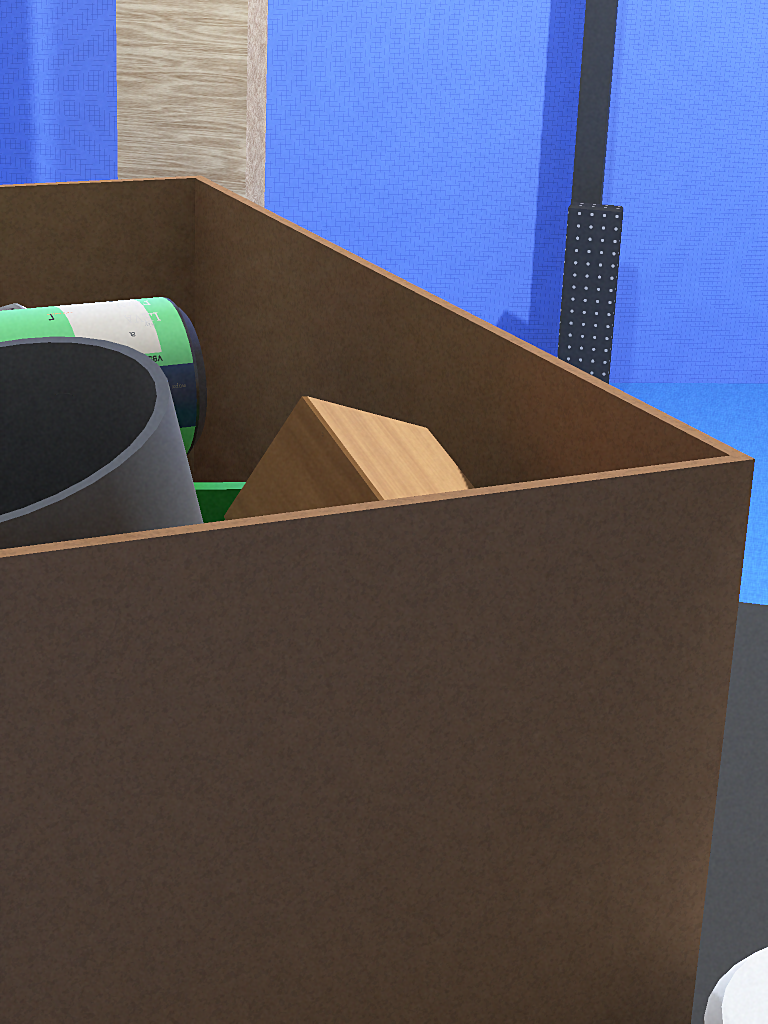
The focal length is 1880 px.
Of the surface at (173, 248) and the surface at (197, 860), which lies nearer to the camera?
The surface at (197, 860)
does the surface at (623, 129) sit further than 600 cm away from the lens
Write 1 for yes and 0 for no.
0
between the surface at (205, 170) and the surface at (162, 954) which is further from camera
The surface at (205, 170)
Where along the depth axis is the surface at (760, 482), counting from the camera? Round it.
~301 cm
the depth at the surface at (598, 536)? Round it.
~44 cm
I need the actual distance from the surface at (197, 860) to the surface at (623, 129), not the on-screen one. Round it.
~306 cm
